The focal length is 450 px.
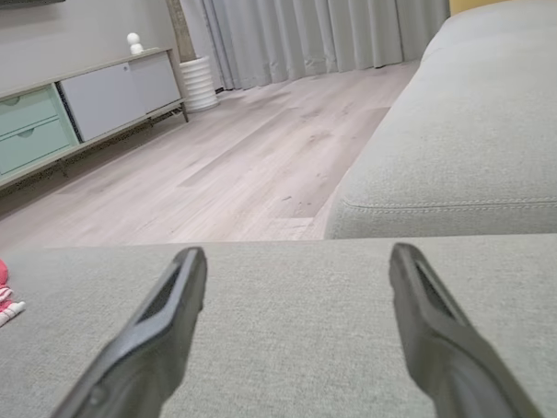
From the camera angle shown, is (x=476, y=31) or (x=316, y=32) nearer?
(x=476, y=31)

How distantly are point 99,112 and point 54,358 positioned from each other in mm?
2340

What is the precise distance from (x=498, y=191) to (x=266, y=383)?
0.351 m

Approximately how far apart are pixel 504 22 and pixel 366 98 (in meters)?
1.092

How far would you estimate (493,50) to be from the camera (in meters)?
1.021

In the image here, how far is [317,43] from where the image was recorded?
3623 millimetres

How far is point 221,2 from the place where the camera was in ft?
12.343

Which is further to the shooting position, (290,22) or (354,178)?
(290,22)

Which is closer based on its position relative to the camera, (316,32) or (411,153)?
(411,153)

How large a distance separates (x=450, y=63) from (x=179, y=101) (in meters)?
2.268

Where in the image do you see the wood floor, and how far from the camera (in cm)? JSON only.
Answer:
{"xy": [236, 169], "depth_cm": 189.4}

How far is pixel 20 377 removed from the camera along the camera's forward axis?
292 mm

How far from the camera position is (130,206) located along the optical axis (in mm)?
1779

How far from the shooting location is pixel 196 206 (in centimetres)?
161.4

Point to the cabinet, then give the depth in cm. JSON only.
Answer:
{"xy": [24, 123], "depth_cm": 207.9}

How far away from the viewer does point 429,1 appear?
3.171m

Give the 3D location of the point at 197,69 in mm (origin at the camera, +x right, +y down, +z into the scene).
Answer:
(-569, -981, 3247)

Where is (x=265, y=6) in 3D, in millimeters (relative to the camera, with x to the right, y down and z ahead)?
(-100, -1599, 3641)

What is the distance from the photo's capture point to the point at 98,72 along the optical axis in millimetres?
2418
